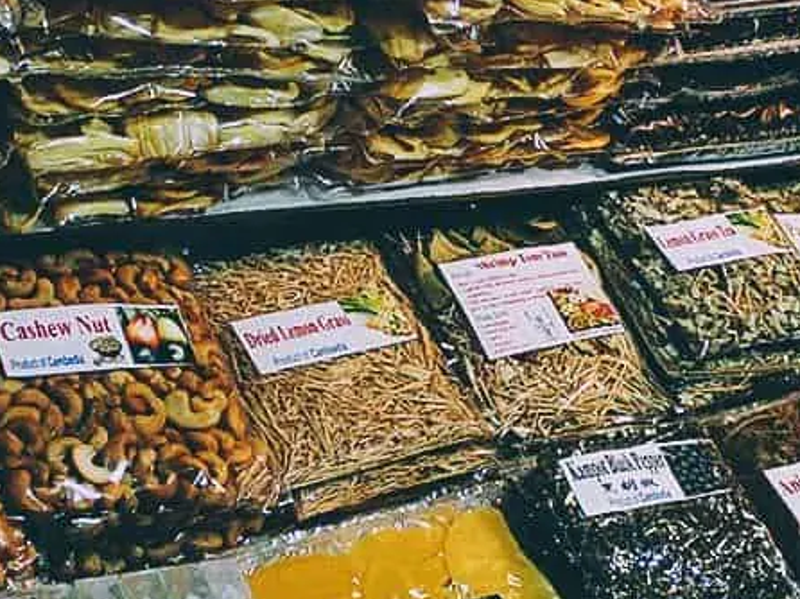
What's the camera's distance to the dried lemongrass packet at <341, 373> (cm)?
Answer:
111.8
